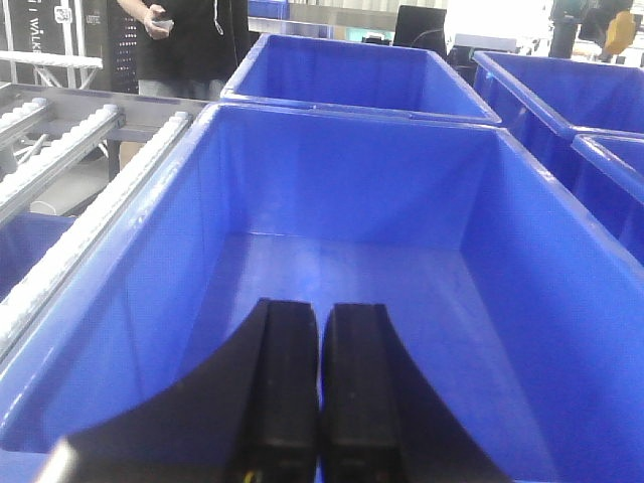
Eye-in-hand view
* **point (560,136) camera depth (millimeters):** 610
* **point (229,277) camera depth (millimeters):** 553
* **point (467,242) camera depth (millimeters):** 619
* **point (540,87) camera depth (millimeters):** 997
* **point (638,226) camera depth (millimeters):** 466
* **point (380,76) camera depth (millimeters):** 988
